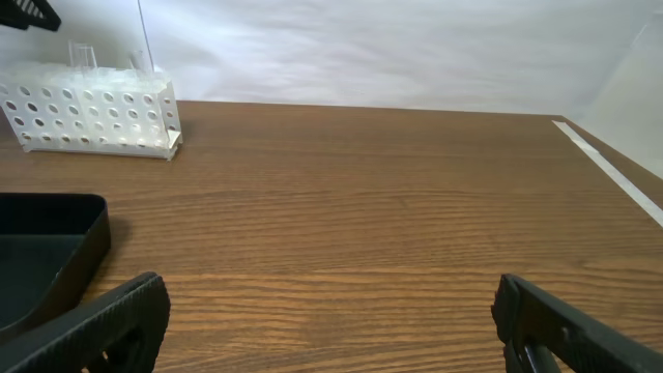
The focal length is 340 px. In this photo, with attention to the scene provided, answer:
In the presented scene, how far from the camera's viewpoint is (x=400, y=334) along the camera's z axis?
26.1 centimetres

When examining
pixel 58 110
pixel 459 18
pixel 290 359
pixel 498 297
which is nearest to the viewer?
pixel 498 297

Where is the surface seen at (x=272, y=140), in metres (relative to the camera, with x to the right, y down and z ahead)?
(-0.085, -0.071, 0.488)

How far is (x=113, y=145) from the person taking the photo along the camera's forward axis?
41.5cm

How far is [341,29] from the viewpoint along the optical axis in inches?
21.27

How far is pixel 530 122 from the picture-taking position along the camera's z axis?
63.5 cm

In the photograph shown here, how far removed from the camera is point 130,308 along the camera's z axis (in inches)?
3.12

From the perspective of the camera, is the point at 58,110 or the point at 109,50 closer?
the point at 58,110

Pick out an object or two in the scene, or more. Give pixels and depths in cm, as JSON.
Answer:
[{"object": "rack", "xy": [93, 114], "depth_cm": 39.3}, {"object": "white wall", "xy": [362, 52], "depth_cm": 56.6}]

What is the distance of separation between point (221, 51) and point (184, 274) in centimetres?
39.2

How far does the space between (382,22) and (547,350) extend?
562 millimetres

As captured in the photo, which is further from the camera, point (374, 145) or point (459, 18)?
point (459, 18)

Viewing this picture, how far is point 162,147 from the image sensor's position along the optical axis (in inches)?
16.47

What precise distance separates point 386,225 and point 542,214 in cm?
20.0

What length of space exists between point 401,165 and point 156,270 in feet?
1.05

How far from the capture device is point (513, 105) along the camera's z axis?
656 mm

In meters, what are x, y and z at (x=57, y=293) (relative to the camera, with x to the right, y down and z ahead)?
(-0.178, 0.067, 0.217)

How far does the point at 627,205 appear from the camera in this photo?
44.2cm
